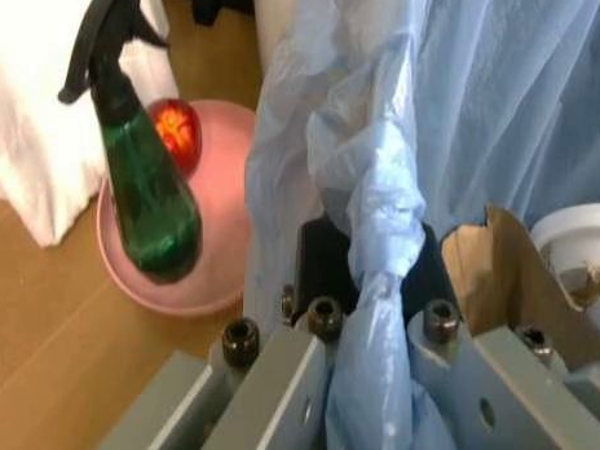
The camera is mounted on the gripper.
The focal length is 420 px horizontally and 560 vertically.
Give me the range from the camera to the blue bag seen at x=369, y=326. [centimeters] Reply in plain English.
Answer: I'd estimate 8.6 centimeters.
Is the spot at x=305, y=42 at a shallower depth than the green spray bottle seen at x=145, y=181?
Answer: yes
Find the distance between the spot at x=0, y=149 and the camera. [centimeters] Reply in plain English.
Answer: 38.2 centimeters, roughly.
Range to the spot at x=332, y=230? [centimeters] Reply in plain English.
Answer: I'd estimate 12.5 centimeters.
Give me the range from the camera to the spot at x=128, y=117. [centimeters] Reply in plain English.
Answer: Depth: 33.4 centimeters.
